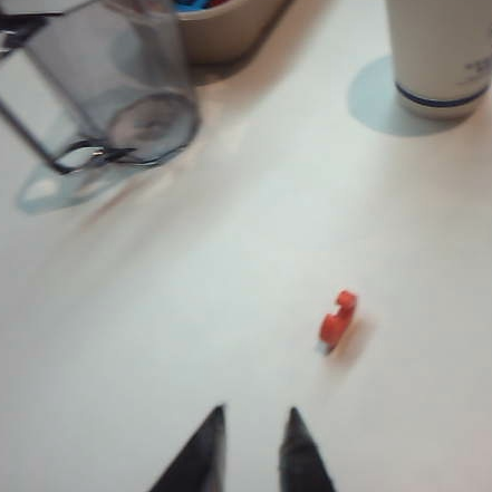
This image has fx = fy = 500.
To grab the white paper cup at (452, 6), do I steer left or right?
right
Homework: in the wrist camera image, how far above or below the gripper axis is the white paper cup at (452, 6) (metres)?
up by 0.056m
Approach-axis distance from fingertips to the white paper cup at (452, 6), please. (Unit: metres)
0.171m
